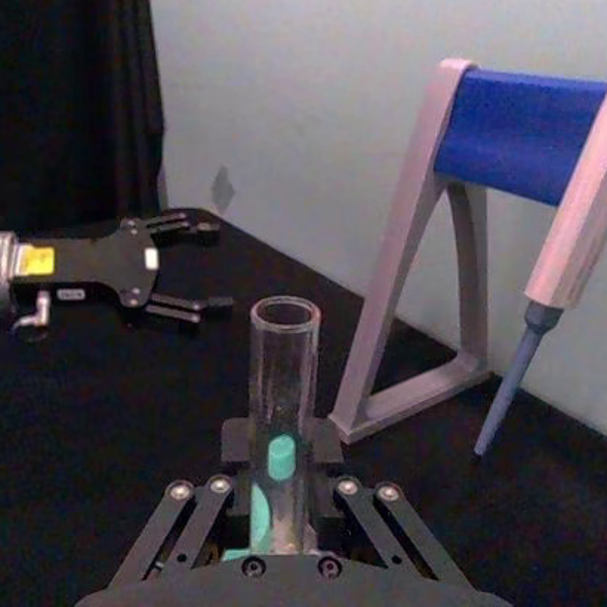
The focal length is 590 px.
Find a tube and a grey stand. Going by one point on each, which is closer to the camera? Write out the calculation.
Tube: at (271, 465), depth ≈ 13.8 cm
Grey stand: at (360, 413), depth ≈ 43.2 cm
Depths: 13.8 < 43.2
Closer to the camera: tube
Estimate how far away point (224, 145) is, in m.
0.85
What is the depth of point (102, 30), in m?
0.93
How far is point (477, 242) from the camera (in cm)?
43.6
